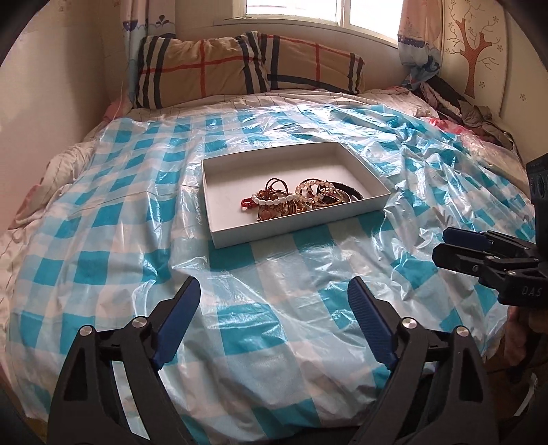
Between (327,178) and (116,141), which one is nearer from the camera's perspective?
(327,178)

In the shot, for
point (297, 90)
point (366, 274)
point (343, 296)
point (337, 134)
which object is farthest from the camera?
point (297, 90)

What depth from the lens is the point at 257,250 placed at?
270mm

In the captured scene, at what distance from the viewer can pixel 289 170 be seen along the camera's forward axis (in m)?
0.399

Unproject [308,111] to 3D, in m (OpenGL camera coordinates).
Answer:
(0.135, 0.416, -0.702)

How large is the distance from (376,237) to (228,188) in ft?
0.843

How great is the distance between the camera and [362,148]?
0.466 meters

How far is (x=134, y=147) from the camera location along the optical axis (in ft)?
1.649

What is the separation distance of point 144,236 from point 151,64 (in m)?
0.889

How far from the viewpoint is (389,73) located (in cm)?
97.4

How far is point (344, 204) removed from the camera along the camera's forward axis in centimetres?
28.9

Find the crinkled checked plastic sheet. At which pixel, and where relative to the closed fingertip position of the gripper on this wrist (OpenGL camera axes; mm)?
(274, 329), offset (2, -63, -47)

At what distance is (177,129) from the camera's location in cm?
60.9

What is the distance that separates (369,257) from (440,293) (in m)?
0.115

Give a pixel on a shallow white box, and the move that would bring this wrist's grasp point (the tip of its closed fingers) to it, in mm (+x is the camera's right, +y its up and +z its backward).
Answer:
(268,227), offset (-5, 29, -142)

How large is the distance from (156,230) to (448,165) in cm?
68.2

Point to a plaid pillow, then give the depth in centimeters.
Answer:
(247,65), 76.2 centimeters

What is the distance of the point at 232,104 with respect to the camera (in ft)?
2.461

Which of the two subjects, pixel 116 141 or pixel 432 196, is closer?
pixel 432 196

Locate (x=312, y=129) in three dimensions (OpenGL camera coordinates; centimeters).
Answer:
(11.6, 27.0, -56.3)
